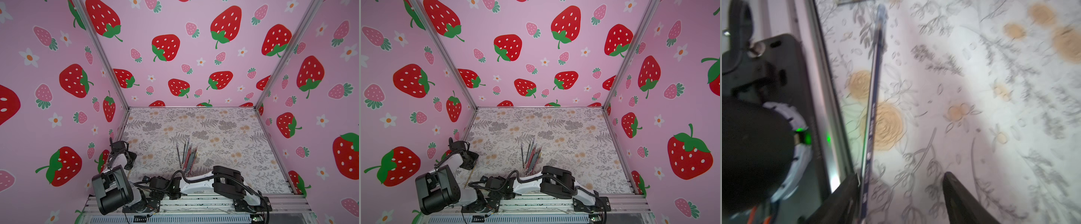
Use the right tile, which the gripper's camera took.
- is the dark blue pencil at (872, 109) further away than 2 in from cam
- Yes.
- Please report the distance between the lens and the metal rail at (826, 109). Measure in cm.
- About 11.3 cm.
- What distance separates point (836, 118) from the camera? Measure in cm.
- About 11.2 cm.
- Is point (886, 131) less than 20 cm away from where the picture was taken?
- Yes.
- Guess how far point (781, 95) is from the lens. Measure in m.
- About 0.106 m.
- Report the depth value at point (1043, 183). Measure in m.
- About 0.097 m.
